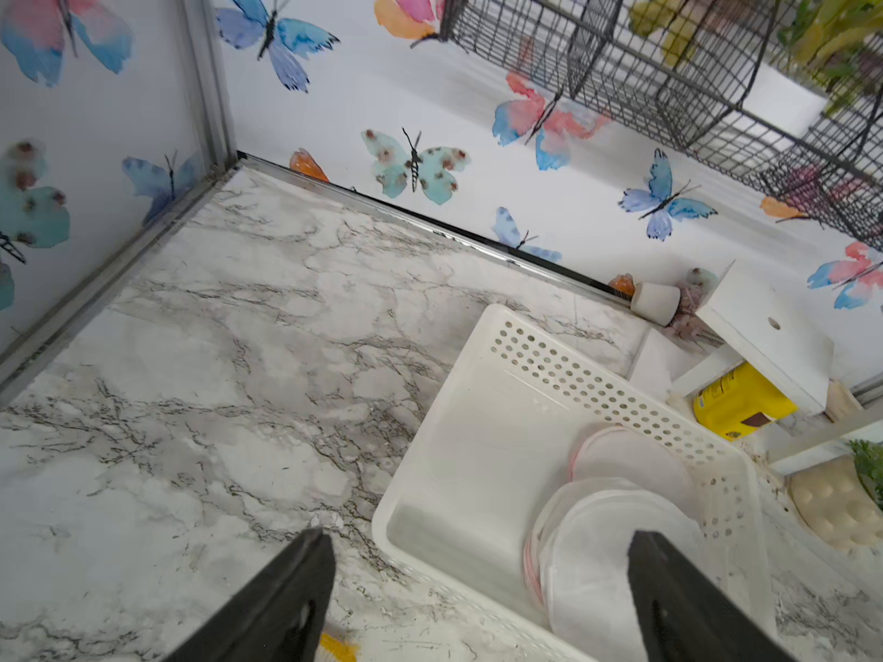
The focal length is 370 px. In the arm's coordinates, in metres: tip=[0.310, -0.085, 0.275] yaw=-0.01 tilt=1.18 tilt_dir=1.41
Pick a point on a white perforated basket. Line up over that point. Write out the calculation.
White perforated basket: pixel (527, 396)
Where the gripper would land: (360, 624)
Error right in the picture ≈ 0.153 m
Error up in the picture ≈ 0.212 m
Picture right, in the arm's axes = (cos(yaw), sin(yaw)) = (cos(-0.01), sin(-0.01)) = (1.000, -0.010)
Picture up, in the arm's axes = (-sin(yaw), cos(yaw)) = (0.010, 1.000)
Move = error right × picture right + error up × picture up = 0.153 × (1.000, -0.010) + 0.212 × (0.010, 1.000) = (0.155, 0.210) m
Goal = tip + move = (0.310, -0.085) + (0.155, 0.210) = (0.465, 0.125) m
Distance to move = √(0.155² + 0.210²) = 0.261 m
Lined up already (within 0.02 m)? 0.261 ≥ 0.02, so no
